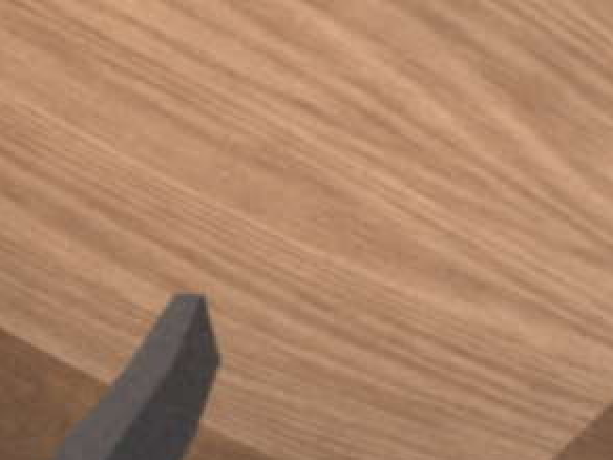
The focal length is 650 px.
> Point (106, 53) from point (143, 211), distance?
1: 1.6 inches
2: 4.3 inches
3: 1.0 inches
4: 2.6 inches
2: 4.3 inches
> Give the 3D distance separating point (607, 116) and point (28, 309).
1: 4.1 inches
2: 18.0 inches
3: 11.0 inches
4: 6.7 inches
2: 18.0 inches
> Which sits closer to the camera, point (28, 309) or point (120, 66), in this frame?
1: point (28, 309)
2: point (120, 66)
2: point (120, 66)
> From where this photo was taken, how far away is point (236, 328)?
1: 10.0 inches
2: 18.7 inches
2: 18.7 inches
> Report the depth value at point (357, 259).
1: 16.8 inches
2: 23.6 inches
1: 16.8 inches
